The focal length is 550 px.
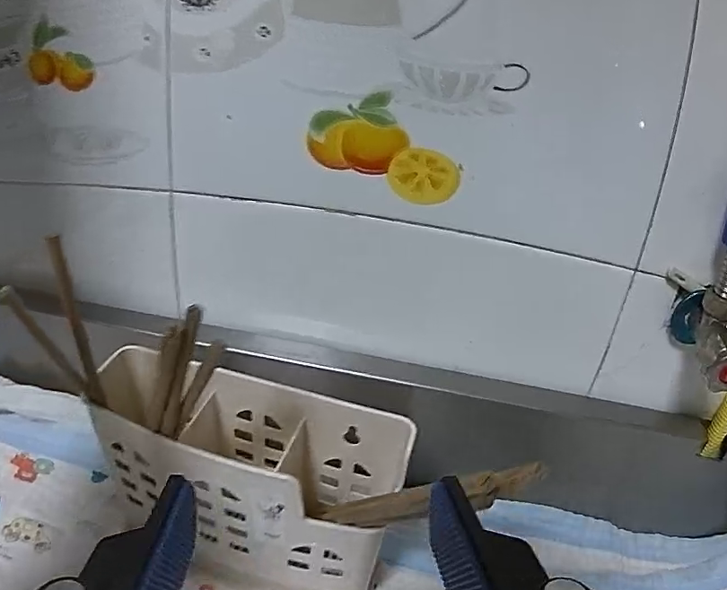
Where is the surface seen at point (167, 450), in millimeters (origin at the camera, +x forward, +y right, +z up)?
(283, -108, -85)

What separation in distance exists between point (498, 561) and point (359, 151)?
29.0cm

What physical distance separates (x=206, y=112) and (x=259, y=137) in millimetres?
41

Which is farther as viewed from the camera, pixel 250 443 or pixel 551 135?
pixel 250 443

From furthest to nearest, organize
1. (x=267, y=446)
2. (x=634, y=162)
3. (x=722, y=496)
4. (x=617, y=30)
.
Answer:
(x=722, y=496), (x=267, y=446), (x=634, y=162), (x=617, y=30)

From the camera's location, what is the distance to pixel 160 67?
33.5 centimetres

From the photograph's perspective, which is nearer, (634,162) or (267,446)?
(634,162)

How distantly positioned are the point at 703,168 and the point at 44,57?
0.466m

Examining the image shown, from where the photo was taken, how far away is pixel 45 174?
1.269ft

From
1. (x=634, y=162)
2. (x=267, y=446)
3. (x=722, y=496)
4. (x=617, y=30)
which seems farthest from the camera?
(x=722, y=496)

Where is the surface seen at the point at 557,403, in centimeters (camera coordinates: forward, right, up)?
(38.9, 14.6, -7.8)

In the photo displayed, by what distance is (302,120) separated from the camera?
341 mm

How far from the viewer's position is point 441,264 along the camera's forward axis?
1.222 feet

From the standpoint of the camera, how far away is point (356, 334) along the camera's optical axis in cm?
41.0

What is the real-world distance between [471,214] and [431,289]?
61 mm

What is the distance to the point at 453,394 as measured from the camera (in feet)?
1.274

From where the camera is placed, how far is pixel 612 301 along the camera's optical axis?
360mm

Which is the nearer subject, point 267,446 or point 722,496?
point 267,446

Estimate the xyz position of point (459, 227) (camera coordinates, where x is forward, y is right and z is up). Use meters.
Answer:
(0.358, 0.063, 0.045)

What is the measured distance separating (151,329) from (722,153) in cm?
43.4

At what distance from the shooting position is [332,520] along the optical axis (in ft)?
0.930

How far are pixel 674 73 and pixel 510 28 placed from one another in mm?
106

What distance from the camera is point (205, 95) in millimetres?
341
